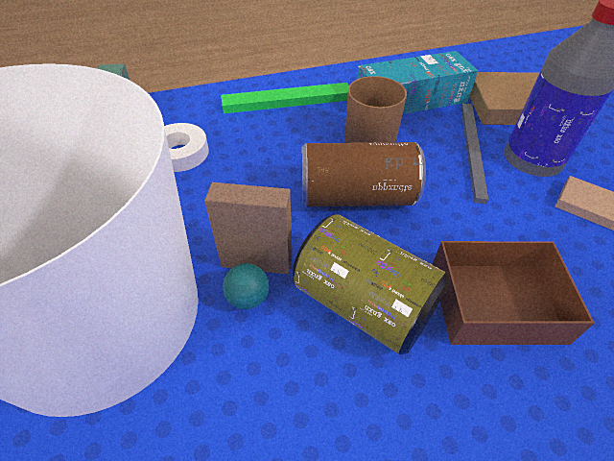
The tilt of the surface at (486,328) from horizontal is 90 deg.
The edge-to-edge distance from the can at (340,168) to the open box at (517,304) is 62 millimeters.
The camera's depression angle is 50 deg.
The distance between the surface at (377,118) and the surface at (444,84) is 149 millimeters.
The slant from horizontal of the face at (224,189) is 0 deg.
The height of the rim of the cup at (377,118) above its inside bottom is 65 millimeters.
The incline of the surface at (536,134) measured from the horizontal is 90 deg.
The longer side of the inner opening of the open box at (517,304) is 98 millimeters.
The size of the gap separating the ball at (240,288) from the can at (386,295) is 23 millimeters.
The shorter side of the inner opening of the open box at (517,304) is 78 millimeters.
